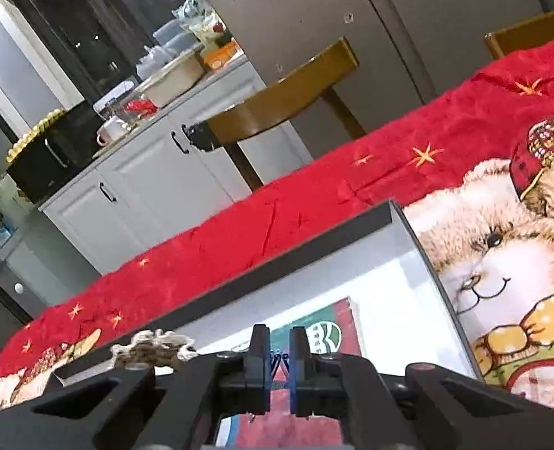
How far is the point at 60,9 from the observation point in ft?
5.87

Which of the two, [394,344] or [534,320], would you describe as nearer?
[534,320]

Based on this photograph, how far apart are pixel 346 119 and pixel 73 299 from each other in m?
0.72

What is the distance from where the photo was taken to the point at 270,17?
107.1 cm

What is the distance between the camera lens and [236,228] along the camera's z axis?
0.41m

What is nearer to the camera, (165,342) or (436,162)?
(165,342)

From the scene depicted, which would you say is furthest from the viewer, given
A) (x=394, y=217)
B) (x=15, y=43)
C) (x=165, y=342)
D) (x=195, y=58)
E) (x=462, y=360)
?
(x=15, y=43)

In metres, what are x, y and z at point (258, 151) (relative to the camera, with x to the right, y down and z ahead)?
(-0.075, -0.301, 1.683)

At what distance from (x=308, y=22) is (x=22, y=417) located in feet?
3.90

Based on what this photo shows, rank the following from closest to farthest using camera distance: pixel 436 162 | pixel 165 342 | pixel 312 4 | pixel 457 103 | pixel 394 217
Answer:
pixel 165 342 → pixel 394 217 → pixel 436 162 → pixel 457 103 → pixel 312 4

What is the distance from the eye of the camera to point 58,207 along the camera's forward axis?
1868mm

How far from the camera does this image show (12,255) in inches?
70.64

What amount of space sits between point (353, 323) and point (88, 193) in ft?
6.09

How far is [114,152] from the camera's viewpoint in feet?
5.60

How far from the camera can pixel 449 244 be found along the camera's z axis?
0.764 ft

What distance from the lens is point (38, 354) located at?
0.47 meters

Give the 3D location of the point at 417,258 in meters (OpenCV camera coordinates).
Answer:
(0.080, 0.019, 0.228)

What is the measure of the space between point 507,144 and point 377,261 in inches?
5.25

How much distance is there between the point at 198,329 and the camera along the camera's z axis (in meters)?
0.28

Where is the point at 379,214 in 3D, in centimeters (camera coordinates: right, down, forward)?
(5.9, -0.6, 23.6)

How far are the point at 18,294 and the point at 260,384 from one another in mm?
2049

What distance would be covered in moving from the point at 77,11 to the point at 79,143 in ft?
2.47
